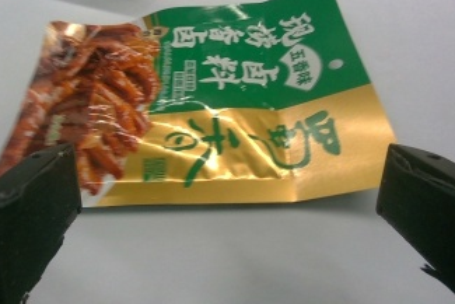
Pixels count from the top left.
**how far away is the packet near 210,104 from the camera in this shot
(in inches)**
Depth: 7.5 inches.

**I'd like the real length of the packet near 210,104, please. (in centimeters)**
It measures roughly 22.4 centimeters.

